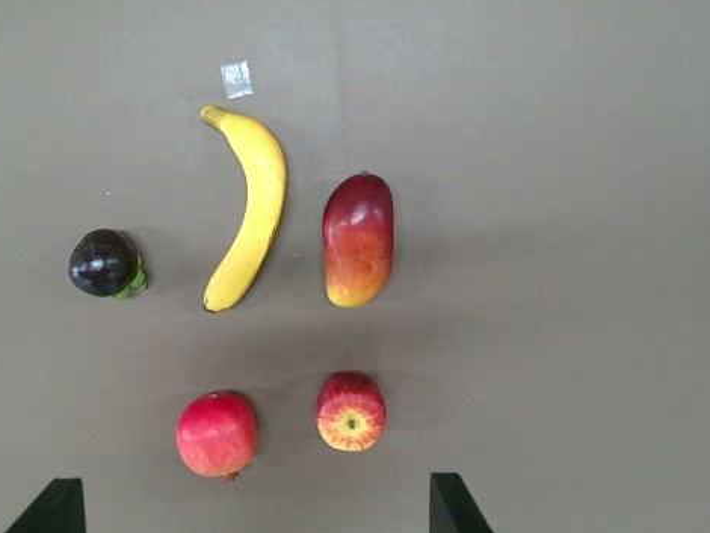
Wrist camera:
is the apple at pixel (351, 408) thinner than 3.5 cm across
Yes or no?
no
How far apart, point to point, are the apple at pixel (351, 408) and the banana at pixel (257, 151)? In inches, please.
About 9.6 in apart.
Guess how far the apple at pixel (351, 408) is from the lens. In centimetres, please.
Estimated at 52.7 cm.
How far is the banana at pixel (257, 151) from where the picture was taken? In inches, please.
About 20.3 in.
